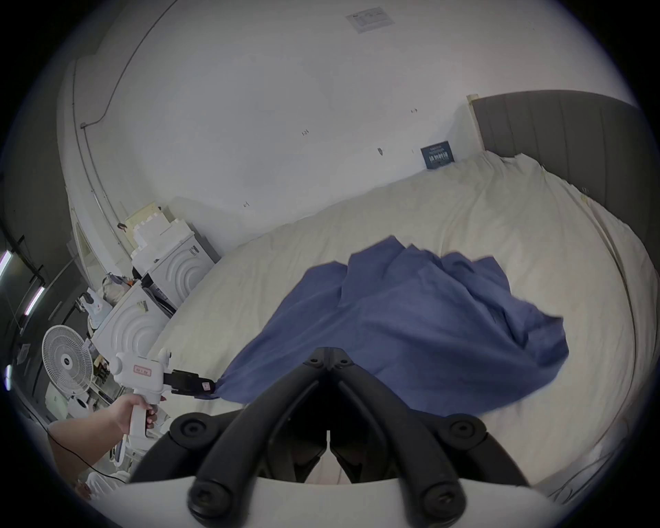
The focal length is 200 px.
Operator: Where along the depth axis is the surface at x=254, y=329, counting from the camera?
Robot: 47.5 centimetres
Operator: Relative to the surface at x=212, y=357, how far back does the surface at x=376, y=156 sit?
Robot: 50.8 centimetres
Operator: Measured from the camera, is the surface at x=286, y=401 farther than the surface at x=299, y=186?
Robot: nope
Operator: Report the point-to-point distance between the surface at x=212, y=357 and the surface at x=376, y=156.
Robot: 117.7 centimetres
